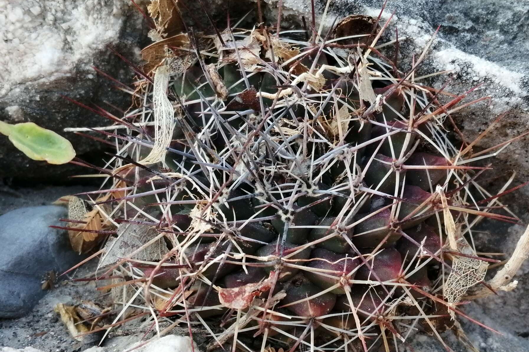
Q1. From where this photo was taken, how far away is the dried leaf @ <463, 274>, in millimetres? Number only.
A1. 184

